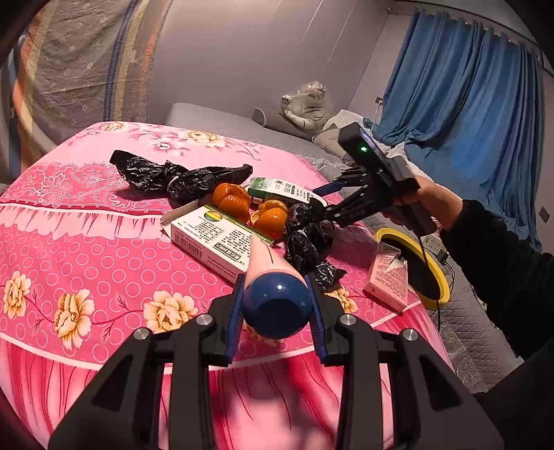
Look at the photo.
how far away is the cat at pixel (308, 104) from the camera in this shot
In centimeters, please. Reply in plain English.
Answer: Looking through the camera, the cat at pixel (308, 104) is about 182.9 centimeters away.
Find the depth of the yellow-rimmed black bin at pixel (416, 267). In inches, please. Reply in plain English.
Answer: The camera sees the yellow-rimmed black bin at pixel (416, 267) at a depth of 21.6 inches.
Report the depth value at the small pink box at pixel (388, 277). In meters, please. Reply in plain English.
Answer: The small pink box at pixel (388, 277) sits 0.242 meters from the camera.
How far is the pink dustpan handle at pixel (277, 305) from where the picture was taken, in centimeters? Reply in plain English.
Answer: The camera is separated from the pink dustpan handle at pixel (277, 305) by 8.5 centimeters.
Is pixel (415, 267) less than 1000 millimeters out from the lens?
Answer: yes
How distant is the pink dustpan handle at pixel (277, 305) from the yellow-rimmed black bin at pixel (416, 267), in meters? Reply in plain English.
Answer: The distance of the yellow-rimmed black bin at pixel (416, 267) from the pink dustpan handle at pixel (277, 305) is about 0.639 meters.
